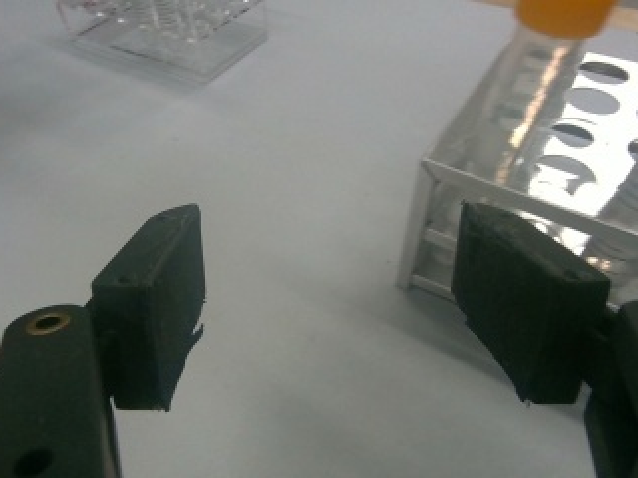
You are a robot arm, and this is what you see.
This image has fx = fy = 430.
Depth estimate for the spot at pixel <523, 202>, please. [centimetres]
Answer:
13.5 centimetres
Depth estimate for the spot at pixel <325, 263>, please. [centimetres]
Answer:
20.7 centimetres
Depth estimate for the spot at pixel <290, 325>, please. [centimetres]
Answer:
18.6 centimetres
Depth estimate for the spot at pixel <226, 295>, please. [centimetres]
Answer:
19.5 centimetres
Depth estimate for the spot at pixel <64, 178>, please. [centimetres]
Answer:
24.8 centimetres
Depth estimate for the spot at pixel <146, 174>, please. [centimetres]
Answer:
24.9 centimetres
